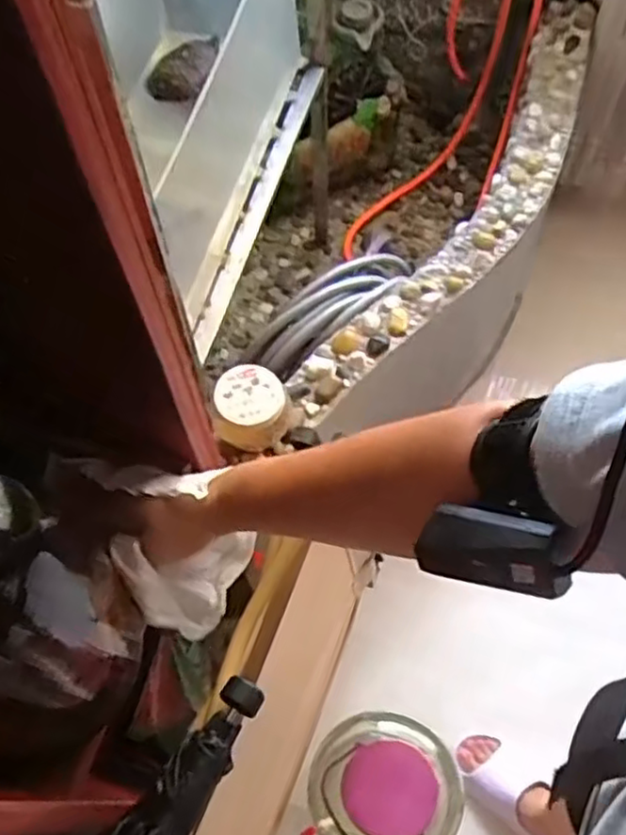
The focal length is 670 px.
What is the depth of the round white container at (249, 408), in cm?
95.9
